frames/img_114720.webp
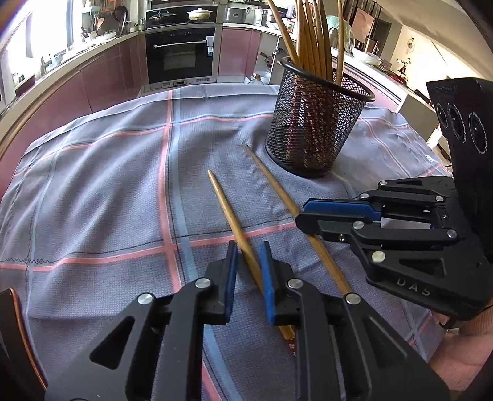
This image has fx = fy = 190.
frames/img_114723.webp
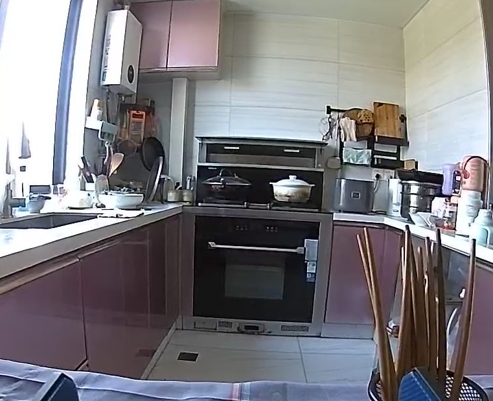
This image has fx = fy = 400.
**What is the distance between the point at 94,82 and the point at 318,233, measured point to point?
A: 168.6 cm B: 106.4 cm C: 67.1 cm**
A: 168.6 cm

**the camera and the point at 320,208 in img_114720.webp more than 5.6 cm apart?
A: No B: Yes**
B: Yes

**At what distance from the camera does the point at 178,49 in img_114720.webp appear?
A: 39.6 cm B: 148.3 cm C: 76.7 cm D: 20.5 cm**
B: 148.3 cm

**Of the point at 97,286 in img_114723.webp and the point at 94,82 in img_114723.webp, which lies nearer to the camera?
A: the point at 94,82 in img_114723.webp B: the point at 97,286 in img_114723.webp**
B: the point at 97,286 in img_114723.webp

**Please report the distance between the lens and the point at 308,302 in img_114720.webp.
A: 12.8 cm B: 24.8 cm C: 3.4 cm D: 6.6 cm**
D: 6.6 cm

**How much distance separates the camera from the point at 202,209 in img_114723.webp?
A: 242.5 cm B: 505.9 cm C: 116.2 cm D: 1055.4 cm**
A: 242.5 cm

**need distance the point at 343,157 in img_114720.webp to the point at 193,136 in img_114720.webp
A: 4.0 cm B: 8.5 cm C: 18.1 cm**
C: 18.1 cm

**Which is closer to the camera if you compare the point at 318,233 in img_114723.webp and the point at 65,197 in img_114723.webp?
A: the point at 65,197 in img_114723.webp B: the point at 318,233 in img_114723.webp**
A: the point at 65,197 in img_114723.webp

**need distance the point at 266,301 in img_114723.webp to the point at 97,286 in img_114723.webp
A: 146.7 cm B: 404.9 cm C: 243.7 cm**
A: 146.7 cm

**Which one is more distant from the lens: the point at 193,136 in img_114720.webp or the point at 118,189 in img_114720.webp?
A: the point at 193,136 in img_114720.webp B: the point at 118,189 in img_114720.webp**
A: the point at 193,136 in img_114720.webp

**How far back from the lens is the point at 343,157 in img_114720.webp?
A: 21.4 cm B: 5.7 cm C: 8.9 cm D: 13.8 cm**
A: 21.4 cm

